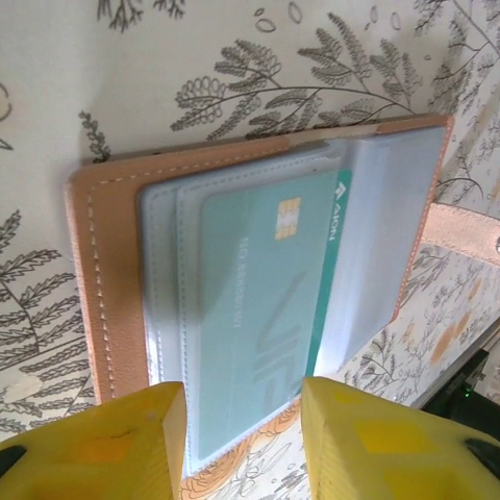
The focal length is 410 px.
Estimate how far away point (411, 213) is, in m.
0.166
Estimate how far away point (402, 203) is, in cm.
15.6
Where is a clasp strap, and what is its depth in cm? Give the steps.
Pixel: (483, 238)
Opposite edges: (476, 259), (489, 217)
Span in pixels = √((489 - 476)² + (259 - 217)²) = 44 px
True span ≈ 2.0 cm
Depth = focal length · true span / span in pixels = 410 · 2.0 / 44 = 18.6 cm
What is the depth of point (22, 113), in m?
0.066
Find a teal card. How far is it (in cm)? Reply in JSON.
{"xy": [265, 313], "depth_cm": 11.7}
